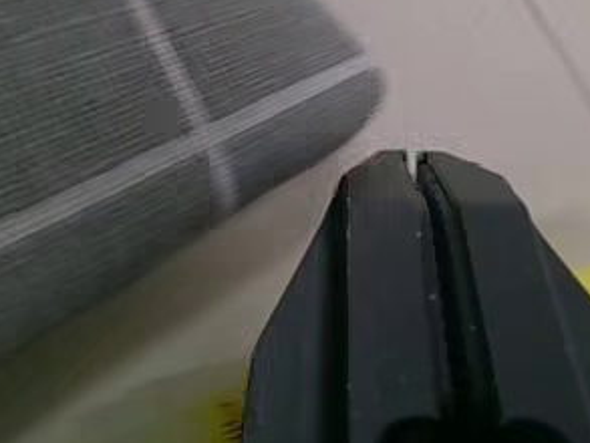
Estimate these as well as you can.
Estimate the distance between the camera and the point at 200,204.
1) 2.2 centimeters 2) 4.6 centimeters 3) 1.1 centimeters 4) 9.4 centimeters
4
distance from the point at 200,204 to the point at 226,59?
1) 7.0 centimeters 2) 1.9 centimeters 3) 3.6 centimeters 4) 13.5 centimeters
2
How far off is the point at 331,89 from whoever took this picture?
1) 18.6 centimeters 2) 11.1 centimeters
2
